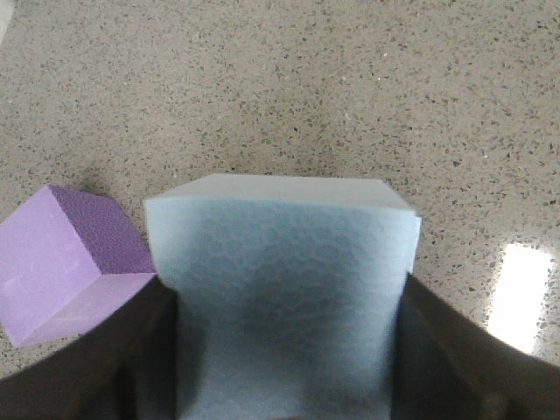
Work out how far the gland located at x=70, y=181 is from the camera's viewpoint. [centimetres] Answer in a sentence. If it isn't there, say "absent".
absent
The spot at x=243, y=163 closer than 50 centimeters to the lens? True or false?
True
Tell me how far into the scene the blue block located at x=281, y=290 sits, measured from the camera. [centimetres] Answer in a sentence. If it isn't there, say "absent".
The camera sees the blue block located at x=281, y=290 at a depth of 9.5 centimeters.
Judge whether the spot at x=416, y=332 lies more than 13 centimeters away from the camera. True or false?
False
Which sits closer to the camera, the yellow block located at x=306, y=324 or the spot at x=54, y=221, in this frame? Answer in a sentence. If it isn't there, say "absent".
absent
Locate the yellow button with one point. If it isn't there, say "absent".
absent
